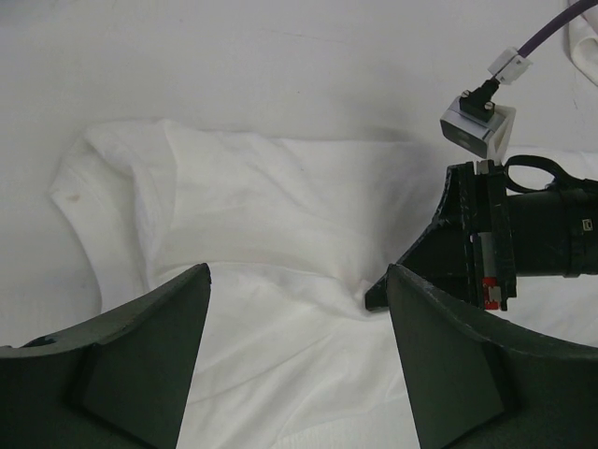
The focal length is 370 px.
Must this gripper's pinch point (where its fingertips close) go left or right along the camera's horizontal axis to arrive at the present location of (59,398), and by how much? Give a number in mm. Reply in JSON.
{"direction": "left", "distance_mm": 37}

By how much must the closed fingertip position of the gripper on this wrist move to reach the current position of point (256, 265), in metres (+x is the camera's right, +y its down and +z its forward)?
(-0.032, 0.009, 0.123)

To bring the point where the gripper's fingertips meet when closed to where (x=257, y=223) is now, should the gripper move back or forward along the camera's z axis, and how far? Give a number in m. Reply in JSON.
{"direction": "forward", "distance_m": 0.129}

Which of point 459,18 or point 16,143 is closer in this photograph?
point 16,143

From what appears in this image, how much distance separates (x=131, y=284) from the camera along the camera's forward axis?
9.62 inches

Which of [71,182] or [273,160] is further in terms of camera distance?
[273,160]

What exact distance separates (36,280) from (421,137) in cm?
34.1

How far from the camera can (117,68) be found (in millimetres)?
274

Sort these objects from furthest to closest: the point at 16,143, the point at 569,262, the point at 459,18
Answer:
the point at 459,18 → the point at 16,143 → the point at 569,262

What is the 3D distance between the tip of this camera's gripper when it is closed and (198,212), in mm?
139

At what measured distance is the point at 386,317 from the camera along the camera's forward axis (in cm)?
30.1

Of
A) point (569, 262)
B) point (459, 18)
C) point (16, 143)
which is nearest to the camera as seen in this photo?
point (569, 262)

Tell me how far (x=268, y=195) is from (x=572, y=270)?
0.694 ft

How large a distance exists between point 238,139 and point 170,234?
0.310 ft

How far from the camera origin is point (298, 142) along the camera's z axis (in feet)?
1.028

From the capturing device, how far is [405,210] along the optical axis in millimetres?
335

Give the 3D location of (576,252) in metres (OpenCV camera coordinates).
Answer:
(0.164, 0.013, 0.216)

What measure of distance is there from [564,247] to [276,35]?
27.9 cm

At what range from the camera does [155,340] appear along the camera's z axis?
9.5cm

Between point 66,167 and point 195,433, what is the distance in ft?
0.655

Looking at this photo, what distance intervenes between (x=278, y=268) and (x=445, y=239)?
0.399 ft

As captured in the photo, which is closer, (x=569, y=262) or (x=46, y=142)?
(x=569, y=262)

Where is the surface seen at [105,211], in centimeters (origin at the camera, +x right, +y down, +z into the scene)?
(-13.5, -1.3, 25.1)

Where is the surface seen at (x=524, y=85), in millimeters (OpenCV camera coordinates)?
(262, -170, 425)

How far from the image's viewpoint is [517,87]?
0.420 metres

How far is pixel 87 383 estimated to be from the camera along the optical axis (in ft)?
0.215

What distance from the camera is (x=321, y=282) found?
0.288 metres
